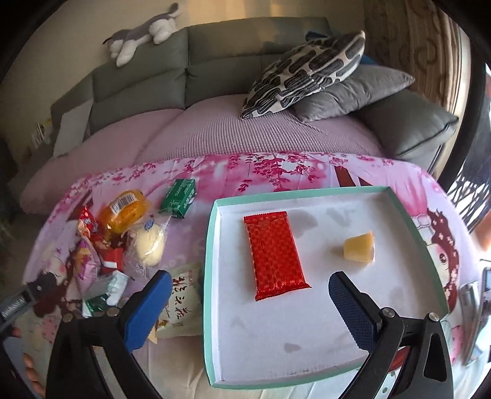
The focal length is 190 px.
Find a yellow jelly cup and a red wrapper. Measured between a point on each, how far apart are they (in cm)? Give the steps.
Yellow jelly cup: at (359, 248), depth: about 18.7 cm
Red wrapper: at (275, 253), depth: about 21.9 cm
Difference in the image plane: about 9.6 cm
Depth difference = 21.9 - 18.7 = 3.2 cm
Total distance = sqrt(difference in the image plane^2 + depth difference^2) = sqrt(9.6^2 + 3.2^2) = 10.1 cm
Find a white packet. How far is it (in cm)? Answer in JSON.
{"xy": [181, 302], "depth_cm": 18.5}
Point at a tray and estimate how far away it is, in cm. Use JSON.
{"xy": [212, 245], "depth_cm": 22.4}
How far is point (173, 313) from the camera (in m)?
0.177
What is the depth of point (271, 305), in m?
0.191
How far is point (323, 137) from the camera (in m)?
0.414
